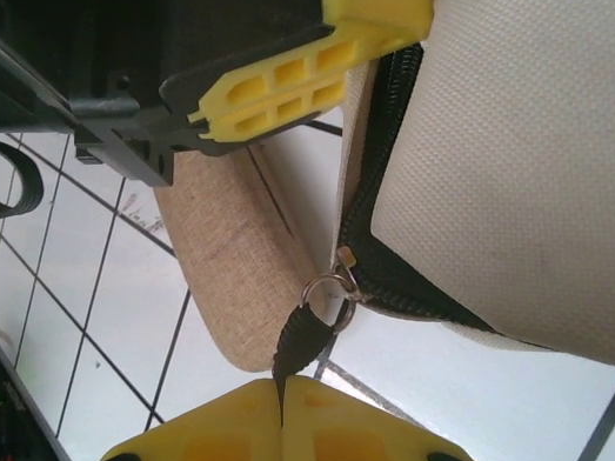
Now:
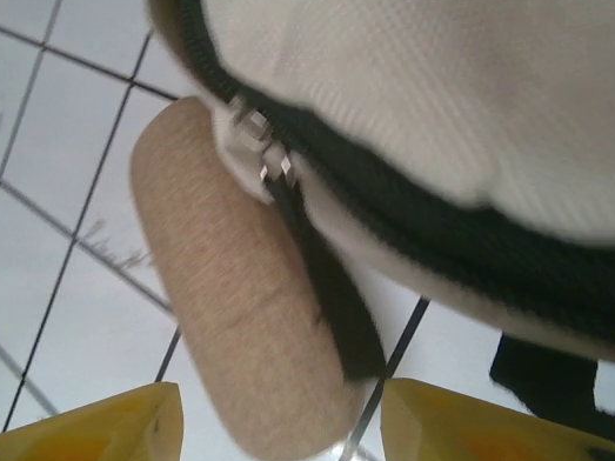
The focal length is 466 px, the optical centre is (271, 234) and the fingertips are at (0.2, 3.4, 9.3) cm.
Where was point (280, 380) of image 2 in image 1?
[249, 296]
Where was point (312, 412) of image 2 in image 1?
[274, 319]
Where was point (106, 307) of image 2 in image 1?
[140, 265]
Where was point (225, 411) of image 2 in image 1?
[213, 329]
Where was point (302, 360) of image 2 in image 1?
[266, 278]
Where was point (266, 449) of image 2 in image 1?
[243, 357]
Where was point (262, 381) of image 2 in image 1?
[236, 299]
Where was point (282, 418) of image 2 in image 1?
[253, 328]
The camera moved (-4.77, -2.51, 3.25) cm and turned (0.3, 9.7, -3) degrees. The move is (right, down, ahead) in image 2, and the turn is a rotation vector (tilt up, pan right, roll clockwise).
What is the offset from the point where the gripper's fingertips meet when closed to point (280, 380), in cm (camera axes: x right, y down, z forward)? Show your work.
Match in image 1: (249, 296)
Lens distortion: small
Without the rotation = (249, 296) rotated by (-0.3, -9.7, 3) degrees = (165, 297)
Parallax in x = 165 - 280 = -115 px
Pixels from centre = 165 - 271 = -106 px
Depth = (focal length · move right - pixels from centre · move ahead) / parallax = (466 · (-4.77) - (-106) · 3.25) / (-115) = (-2222.82 - (-344.5)) / (-115) = -1878.32 / (-115) = 16.3 cm
Right of the camera = (x - centre x) · depth / focal length = (280 - 271) · 16.3 / 466 = 0.3 cm
Down from the camera = (y - centre y) · depth / focal length = (380 - 234) · 16.3 / 466 = 5.1 cm
From the fingertips = (right, down, depth) - fingertips = (0.3, 5.1, 16.3) - (0.2, 3.4, 9.3) = (0.1, 1.7, 7.0) cm
Would the fingertips close on that exact spot? no
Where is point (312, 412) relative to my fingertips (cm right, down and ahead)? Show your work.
Match in image 1: (274, 319)
Lens distortion: small
Without the rotation = (274, 319) rotated by (-0.3, -9.7, 3) degrees = (190, 321)
Parallax in x = 190 - 312 = -122 px
Pixels from centre = 190 - 271 = -81 px
Depth = (focal length · move right - pixels from centre · move ahead) / parallax = (466 · (-4.77) - (-81) · 3.25) / (-122) = (-2222.82 - (-263.25)) / (-122) = -1959.57 / (-122) = 16.1 cm
Right of the camera = (x - centre x) · depth / focal length = (312 - 271) · 16.1 / 466 = 1.4 cm
Down from the camera = (y - centre y) · depth / focal length = (412 - 234) · 16.1 / 466 = 6.1 cm
From the fingertips = (right, down, depth) - fingertips = (1.4, 6.1, 16.1) - (0.2, 3.4, 9.3) = (1.2, 2.7, 6.8) cm
Would the fingertips close on that exact spot? no
